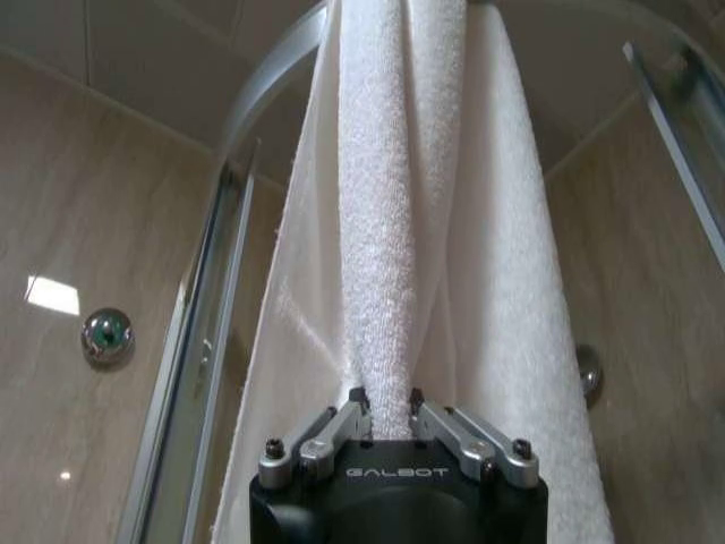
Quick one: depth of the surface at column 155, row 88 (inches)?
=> About 35.8 in.
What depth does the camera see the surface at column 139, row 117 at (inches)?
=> About 37.6 in.
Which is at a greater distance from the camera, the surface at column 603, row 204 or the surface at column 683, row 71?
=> The surface at column 603, row 204.
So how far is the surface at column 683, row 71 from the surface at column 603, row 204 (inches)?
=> About 20.6 in.
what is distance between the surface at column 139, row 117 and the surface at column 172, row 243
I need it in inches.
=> About 11.2 in.
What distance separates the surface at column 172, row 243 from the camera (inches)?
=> About 35.1 in.
